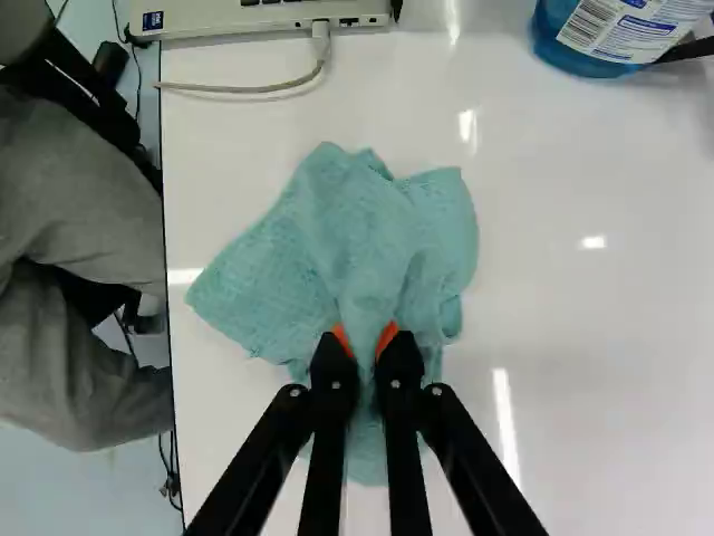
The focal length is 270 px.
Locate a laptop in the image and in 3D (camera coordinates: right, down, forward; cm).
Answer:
[258, 17], at (-8.8, -21.5, 21.5)

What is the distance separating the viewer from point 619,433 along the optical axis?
0.660 ft

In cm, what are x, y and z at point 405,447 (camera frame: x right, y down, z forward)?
(1.5, 6.2, 9.7)

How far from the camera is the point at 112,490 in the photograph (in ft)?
2.955

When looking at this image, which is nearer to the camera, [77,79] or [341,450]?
[341,450]

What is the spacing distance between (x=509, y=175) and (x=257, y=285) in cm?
21.4

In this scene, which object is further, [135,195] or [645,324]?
[135,195]

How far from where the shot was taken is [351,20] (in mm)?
218

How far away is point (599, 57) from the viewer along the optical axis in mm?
205

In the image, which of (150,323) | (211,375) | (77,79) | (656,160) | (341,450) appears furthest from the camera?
(150,323)

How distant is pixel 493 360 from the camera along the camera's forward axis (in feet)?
0.671

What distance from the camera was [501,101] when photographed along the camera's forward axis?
0.738 feet

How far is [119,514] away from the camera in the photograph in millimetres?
895

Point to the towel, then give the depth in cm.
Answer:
[324, 239], 15.7 cm

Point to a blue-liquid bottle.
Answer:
(597, 34)

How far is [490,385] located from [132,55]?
1.652m

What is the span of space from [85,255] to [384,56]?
0.491 metres

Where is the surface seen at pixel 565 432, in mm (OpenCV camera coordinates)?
(153, 118, 201)

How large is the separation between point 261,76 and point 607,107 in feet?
0.986

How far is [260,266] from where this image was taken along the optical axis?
172 mm
